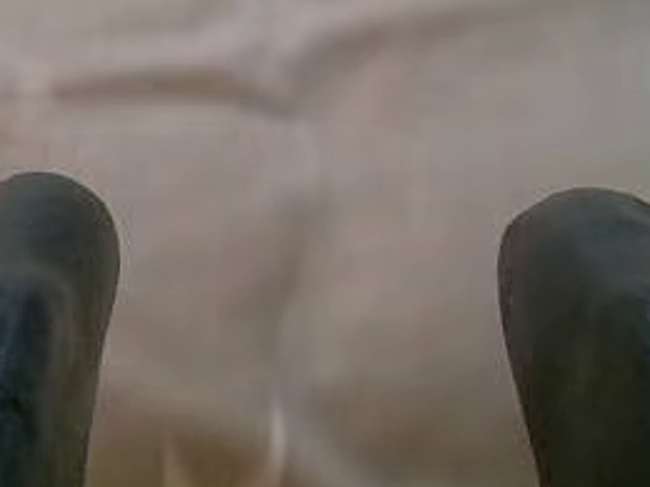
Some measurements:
> how far away is point column 506, row 295 from the camera in this shot
(in cm)
11 cm
> Could you tell me how far apart point column 281, row 290 and point column 348, row 415 really are? (in cm)
3 cm
> Tell me how far into the scene point column 348, row 415 sits, measured from the camera. (in cm)
24 cm
